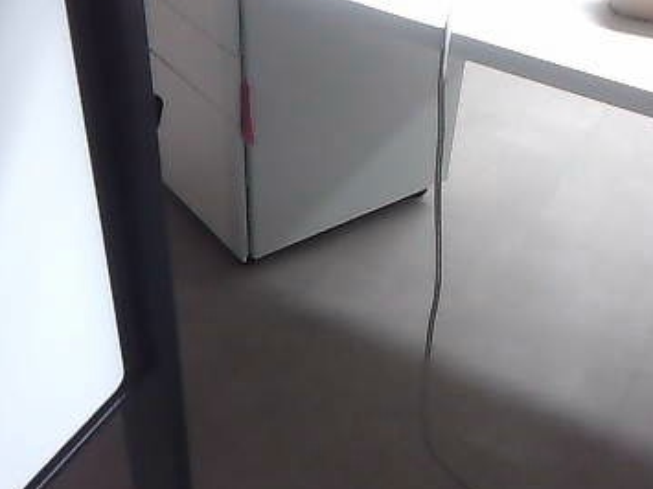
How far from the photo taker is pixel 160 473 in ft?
2.10

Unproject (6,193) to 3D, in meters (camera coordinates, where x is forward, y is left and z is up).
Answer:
(0.401, 0.147, 0.023)

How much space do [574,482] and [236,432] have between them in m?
0.55

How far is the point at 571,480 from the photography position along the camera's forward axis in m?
1.30

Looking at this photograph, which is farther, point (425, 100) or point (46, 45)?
point (425, 100)

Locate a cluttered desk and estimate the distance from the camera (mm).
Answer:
(584, 6), 858 mm

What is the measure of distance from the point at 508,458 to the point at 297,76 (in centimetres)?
74.2

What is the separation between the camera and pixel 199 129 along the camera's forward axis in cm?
156.6

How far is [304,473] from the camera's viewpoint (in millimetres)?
1299

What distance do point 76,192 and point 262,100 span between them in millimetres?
1030

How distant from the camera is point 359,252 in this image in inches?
68.19

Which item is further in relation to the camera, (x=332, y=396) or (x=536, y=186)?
(x=536, y=186)

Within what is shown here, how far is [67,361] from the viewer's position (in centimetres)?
48.8

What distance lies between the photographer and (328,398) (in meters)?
1.42

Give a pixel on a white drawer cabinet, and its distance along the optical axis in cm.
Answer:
(324,118), 157.0 cm

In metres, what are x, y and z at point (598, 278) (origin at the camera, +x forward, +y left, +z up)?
(1.693, -0.565, -0.070)

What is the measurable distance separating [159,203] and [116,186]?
0.098ft

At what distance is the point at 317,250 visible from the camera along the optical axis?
1732mm

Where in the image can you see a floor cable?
[425,375]

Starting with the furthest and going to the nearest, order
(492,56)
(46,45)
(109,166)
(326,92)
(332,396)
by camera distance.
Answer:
(326,92) → (332,396) → (492,56) → (109,166) → (46,45)
